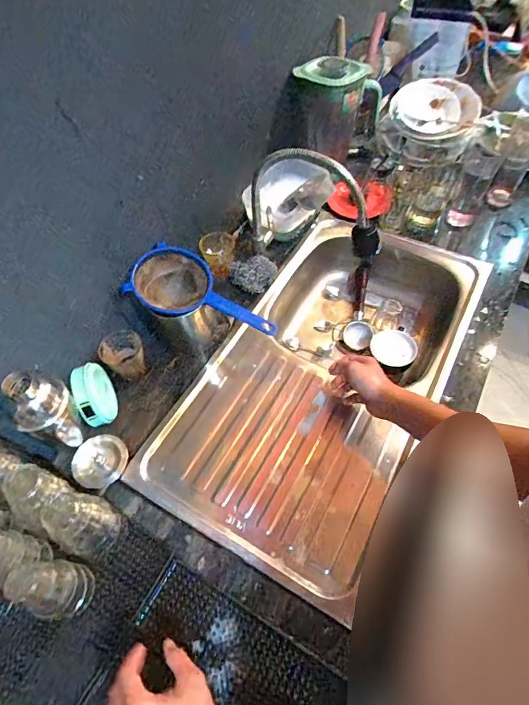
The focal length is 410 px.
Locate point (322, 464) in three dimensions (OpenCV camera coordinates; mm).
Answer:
(93, 179, 656)

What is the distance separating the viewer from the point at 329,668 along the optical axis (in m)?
0.509

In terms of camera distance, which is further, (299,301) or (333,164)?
(299,301)

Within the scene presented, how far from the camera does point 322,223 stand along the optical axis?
983 millimetres

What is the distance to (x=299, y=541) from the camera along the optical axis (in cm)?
59.7

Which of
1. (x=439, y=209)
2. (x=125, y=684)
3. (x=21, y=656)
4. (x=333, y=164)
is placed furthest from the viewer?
(x=439, y=209)

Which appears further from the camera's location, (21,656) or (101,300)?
(101,300)

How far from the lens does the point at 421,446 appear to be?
622 millimetres

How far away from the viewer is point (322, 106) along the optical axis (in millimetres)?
940

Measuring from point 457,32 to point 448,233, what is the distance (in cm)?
68.3

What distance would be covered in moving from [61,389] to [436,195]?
88.6cm

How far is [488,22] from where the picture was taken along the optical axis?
1.340 meters

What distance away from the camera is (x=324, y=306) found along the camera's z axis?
39.56 inches

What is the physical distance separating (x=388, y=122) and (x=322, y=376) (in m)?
0.701

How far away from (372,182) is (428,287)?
285 mm

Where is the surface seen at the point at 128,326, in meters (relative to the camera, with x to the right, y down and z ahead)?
(-0.245, -0.047, 0.737)

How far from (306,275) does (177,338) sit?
1.376 ft

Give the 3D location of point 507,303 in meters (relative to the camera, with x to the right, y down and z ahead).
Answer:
(0.501, -0.102, 0.845)

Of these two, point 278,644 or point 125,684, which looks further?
point 278,644

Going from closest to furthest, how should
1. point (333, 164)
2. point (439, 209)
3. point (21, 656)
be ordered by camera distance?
1. point (21, 656)
2. point (333, 164)
3. point (439, 209)

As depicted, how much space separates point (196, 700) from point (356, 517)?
31.3 centimetres

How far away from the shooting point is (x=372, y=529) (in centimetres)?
61.3

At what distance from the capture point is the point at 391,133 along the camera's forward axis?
1016 millimetres
